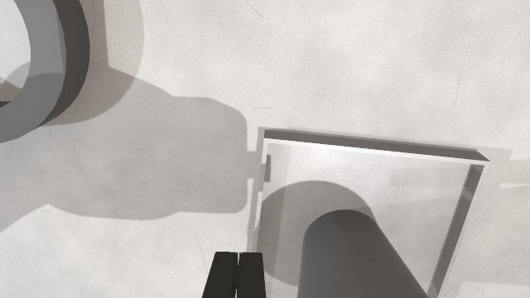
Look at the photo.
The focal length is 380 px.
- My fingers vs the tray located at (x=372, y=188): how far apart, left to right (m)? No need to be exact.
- It's 0.07 metres to the right.
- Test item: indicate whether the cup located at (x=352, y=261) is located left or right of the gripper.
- Right!
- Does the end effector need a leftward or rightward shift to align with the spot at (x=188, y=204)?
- I'm going with left.
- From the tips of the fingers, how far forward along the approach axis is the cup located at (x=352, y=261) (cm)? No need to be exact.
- 1 centimetre more.
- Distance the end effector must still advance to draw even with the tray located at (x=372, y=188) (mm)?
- 65 millimetres or so.
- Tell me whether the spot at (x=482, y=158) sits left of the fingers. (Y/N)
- N
